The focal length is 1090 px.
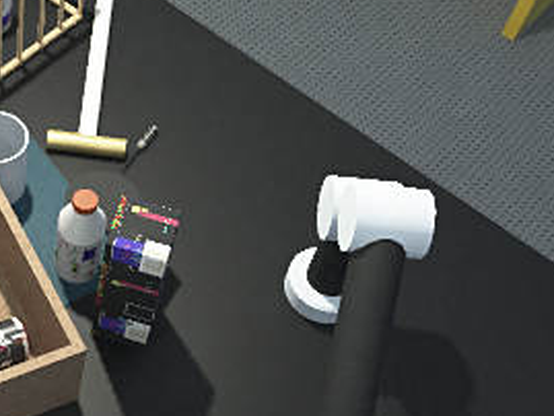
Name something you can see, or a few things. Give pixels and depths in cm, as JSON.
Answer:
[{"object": "hammer", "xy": [91, 95], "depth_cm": 156.3}]

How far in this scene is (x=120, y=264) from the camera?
1.23m

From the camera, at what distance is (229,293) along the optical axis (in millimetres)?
1441

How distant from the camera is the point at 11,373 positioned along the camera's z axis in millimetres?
1165

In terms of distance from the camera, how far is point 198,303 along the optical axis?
1.42 meters

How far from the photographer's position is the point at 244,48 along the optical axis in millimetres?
2629

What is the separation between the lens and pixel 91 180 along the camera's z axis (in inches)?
58.88
